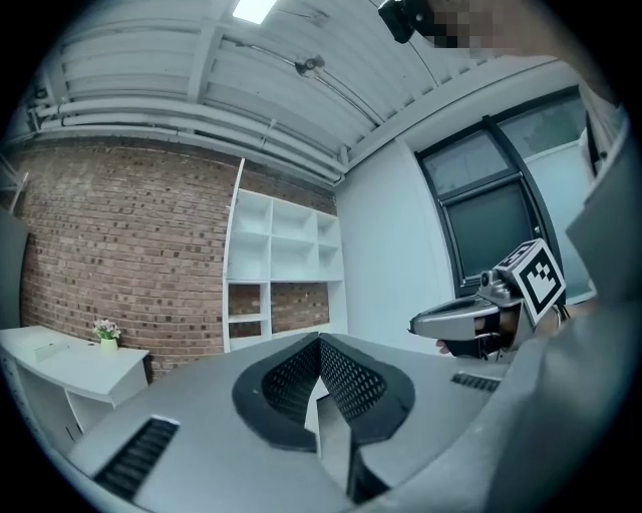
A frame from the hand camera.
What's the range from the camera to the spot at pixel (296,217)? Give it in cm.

147.3 cm.

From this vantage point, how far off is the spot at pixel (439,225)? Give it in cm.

105.6 cm.

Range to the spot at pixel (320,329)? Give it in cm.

146.6 cm.

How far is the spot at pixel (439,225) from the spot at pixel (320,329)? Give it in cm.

147.2 cm.

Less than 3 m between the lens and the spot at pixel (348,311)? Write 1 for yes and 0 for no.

1

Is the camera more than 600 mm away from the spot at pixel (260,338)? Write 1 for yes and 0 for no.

1

